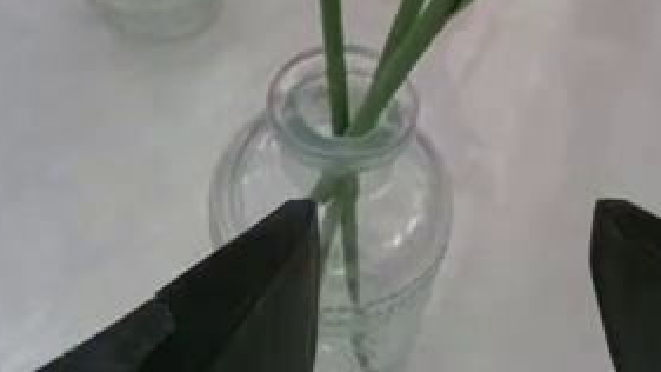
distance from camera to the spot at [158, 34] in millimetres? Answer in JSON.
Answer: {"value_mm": 345}
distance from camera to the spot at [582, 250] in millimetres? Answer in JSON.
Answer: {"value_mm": 300}
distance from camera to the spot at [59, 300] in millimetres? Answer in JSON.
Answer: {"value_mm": 276}
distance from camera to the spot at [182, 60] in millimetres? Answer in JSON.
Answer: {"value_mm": 343}
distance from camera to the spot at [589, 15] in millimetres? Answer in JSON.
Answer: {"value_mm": 381}
